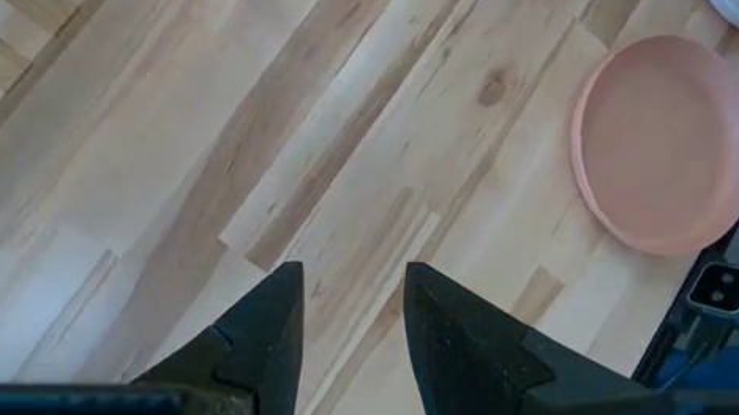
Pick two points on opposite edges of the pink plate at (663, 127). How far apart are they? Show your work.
Physical span ≈ 19.0 cm
Opposite edges: (665, 37), (665, 254)
Span in pixels = 254 − 37 = 217 px
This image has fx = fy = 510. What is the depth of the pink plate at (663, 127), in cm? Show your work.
Depth = focal length × physical span / span in pixels = 510 × 19.0 / 217 = 44.7 cm
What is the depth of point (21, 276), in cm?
33.4
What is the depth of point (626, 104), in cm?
44.2
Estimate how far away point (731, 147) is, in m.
0.469
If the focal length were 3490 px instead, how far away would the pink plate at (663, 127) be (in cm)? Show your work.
Depth = focal length × physical span / span in pixels = 3490 × 19.0 / 217 = 305.6 cm
